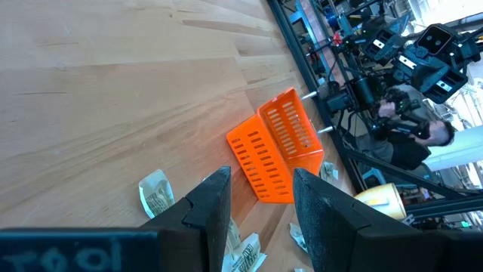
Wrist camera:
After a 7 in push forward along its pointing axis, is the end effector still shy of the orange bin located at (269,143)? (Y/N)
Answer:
N
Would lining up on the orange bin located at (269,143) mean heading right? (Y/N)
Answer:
Y
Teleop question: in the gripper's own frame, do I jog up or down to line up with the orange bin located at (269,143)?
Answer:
down
